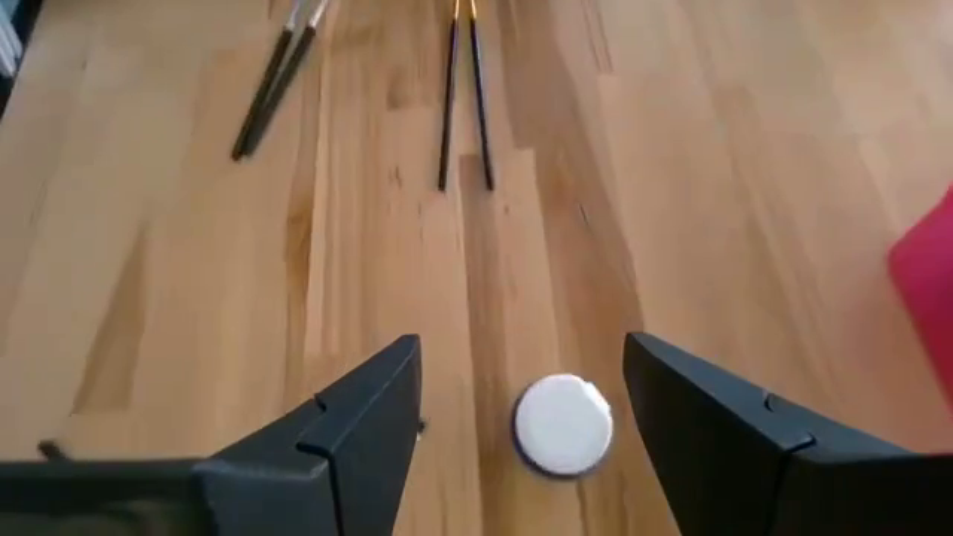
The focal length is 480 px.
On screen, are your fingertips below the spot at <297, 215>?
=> Yes
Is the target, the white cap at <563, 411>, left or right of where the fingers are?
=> Right
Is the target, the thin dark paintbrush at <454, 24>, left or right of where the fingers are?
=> Left
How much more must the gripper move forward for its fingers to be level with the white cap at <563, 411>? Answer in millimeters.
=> About 18 mm
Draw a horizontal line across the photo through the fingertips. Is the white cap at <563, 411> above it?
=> No
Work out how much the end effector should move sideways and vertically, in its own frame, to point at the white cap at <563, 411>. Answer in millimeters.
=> Right by 11 mm, then down by 31 mm
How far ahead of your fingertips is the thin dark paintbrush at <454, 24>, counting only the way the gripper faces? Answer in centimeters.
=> About 26.4 cm
